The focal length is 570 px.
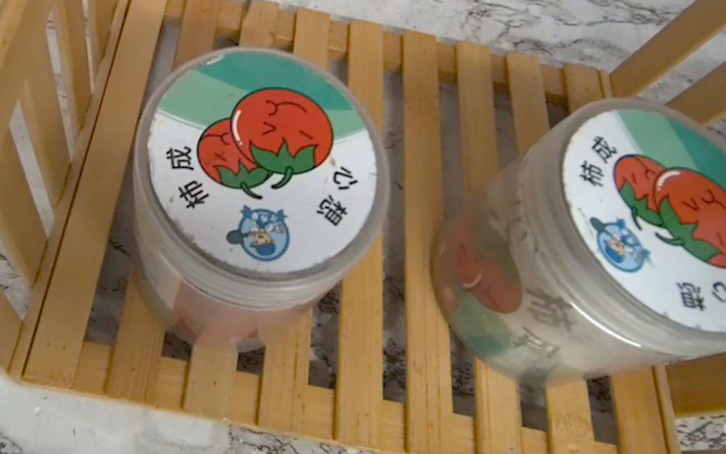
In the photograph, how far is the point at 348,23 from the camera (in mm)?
356

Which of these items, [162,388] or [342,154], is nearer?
[342,154]

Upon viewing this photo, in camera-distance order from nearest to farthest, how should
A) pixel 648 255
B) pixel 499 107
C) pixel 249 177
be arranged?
1. pixel 249 177
2. pixel 648 255
3. pixel 499 107

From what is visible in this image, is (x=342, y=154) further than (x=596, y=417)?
No

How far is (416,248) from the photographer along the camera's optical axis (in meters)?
0.293

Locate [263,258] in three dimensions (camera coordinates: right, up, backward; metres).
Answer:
(-0.029, -0.009, -0.168)

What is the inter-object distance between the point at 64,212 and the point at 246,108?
0.113 m

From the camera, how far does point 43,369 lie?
0.210m

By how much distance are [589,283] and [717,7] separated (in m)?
0.148

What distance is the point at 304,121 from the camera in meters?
0.189

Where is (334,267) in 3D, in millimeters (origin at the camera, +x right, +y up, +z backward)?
(-10, -11, -177)

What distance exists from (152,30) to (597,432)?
0.912 ft

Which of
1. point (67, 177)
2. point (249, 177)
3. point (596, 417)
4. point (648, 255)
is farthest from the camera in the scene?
point (596, 417)

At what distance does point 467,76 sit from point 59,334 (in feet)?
0.815

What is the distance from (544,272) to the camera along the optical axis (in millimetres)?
225

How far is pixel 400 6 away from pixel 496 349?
0.679ft

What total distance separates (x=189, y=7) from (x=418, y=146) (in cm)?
14.2

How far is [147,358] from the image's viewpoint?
228 mm

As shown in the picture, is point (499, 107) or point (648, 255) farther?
point (499, 107)

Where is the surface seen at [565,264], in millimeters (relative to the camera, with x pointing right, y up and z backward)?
(61, -10, -215)

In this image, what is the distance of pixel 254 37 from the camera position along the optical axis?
306 millimetres

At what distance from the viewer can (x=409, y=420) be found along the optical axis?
0.861ft

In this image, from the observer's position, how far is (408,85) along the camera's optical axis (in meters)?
0.329
